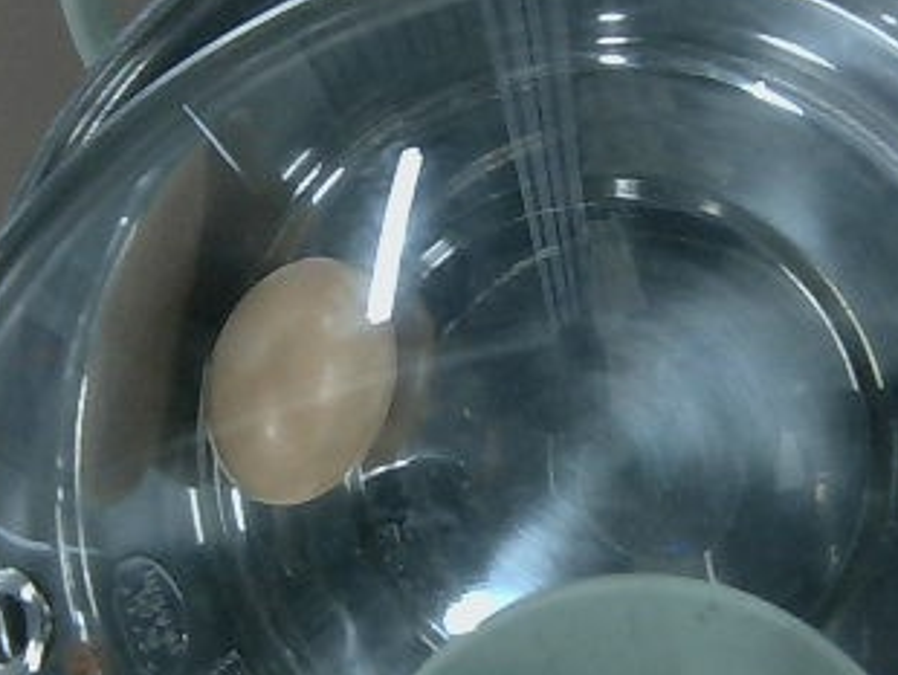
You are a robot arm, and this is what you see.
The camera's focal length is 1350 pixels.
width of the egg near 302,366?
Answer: 3.6 centimeters wide.
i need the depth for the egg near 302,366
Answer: It's roughly 25.7 centimeters from the lens.
